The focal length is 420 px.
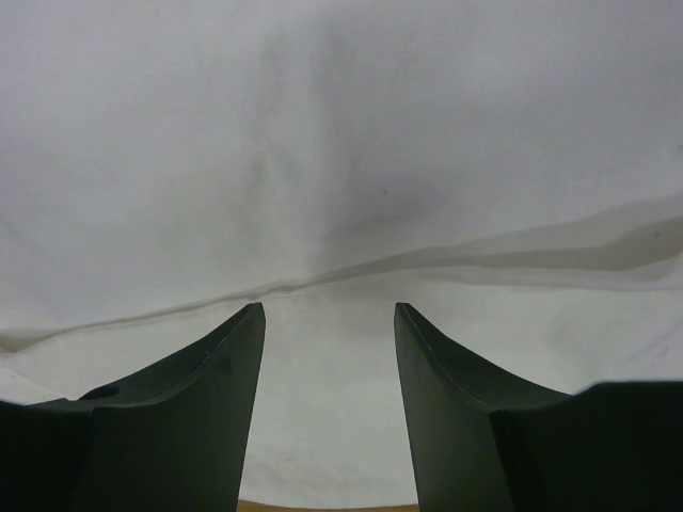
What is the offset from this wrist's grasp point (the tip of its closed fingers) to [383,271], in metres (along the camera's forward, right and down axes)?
(0.031, 0.023, -0.014)

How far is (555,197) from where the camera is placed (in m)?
0.153

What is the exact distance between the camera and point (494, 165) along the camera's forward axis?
0.499ft

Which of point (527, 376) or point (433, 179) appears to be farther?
point (527, 376)

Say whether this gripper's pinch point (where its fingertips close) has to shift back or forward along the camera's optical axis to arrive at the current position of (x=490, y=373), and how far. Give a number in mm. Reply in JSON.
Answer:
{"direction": "back", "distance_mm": 65}

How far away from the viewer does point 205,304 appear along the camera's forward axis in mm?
206

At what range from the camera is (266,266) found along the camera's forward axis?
0.621ft

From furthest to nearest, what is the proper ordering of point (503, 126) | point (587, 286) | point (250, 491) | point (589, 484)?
point (250, 491)
point (587, 286)
point (503, 126)
point (589, 484)

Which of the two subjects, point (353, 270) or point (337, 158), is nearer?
point (337, 158)

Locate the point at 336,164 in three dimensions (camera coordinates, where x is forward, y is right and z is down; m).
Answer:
(0.163, -0.003, -0.036)

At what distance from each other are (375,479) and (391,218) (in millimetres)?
164

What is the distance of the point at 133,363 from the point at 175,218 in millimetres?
99

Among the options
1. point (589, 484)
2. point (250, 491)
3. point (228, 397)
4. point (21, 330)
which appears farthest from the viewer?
point (250, 491)

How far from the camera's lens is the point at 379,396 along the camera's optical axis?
0.698 ft

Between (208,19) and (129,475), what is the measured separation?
14.6cm

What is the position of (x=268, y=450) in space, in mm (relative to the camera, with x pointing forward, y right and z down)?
(247, -45, 114)

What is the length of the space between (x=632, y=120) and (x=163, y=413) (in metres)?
0.160

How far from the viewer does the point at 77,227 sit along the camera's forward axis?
0.199 m

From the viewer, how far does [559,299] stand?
171 millimetres

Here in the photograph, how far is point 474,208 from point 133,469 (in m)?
0.138

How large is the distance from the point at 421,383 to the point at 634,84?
0.118 m

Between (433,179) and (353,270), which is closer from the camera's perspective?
(433,179)

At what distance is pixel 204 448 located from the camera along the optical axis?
0.088 meters

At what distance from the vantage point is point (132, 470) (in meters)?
0.060

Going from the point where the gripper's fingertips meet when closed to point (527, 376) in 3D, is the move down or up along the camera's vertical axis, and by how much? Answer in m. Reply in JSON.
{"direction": "down", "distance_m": 0.034}

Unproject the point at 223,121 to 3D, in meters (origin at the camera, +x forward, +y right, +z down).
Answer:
(0.163, -0.047, -0.053)

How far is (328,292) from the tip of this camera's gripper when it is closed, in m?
0.041
